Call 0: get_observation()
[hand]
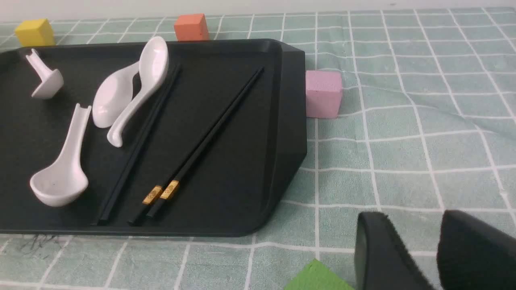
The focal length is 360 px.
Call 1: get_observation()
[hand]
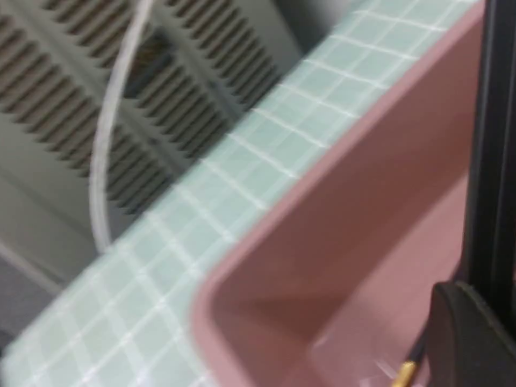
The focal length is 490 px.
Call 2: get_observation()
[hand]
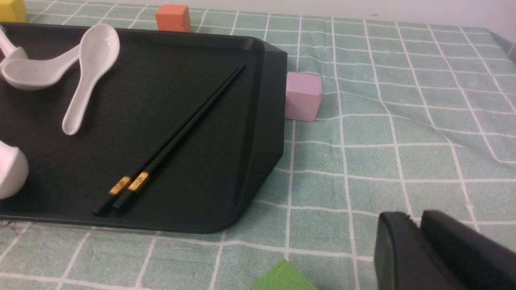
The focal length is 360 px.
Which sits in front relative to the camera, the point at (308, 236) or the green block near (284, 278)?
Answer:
The green block near (284, 278)
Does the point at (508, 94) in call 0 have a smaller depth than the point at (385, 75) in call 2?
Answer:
Yep
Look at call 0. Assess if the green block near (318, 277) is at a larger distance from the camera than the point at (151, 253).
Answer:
Nope
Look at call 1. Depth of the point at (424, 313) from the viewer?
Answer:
About 28.4 cm
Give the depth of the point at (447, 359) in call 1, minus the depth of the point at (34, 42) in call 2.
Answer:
-39.1 cm
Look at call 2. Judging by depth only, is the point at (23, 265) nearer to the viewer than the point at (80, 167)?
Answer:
Yep
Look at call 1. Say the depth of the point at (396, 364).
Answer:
About 27.5 cm
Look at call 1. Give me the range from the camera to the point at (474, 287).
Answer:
About 11.0 cm
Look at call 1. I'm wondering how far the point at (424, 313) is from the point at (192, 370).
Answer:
About 16.6 cm
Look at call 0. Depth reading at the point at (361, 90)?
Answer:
About 41.0 cm
